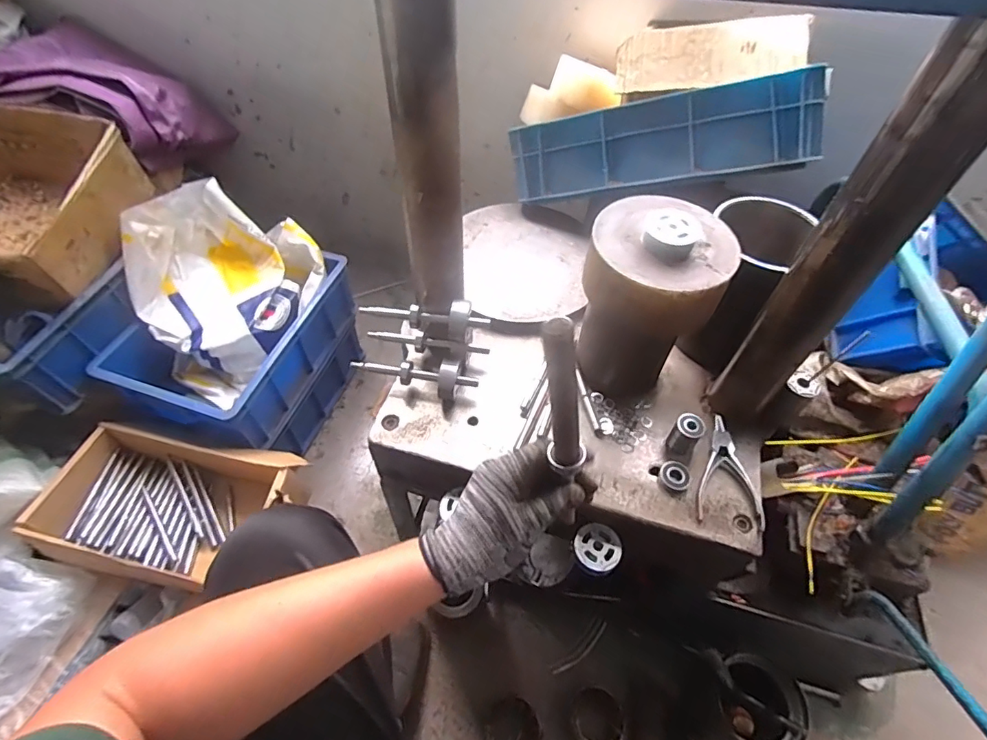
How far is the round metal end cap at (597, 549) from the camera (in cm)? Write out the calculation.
Edges: (597, 523), (597, 575)
True size parallel to the image plane ≈ 6.0 cm
Size in pixels = 575 - 523 = 52 px
Focal length ≈ 500 px
Depth = focal length * true size / size in pixels = 500 * 6.0 / 52 = 57.7 cm
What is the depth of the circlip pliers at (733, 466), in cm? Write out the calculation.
Edges: (717, 414), (702, 522)
True size parallel to the image plane ≈ 12.7 cm
Size in pixels = sqrt((717 - 702)^2 + (522 - 414)^2) = 109 px
Depth = focal length * true size / size in pixels = 500 * 12.7 / 109 = 58.3 cm
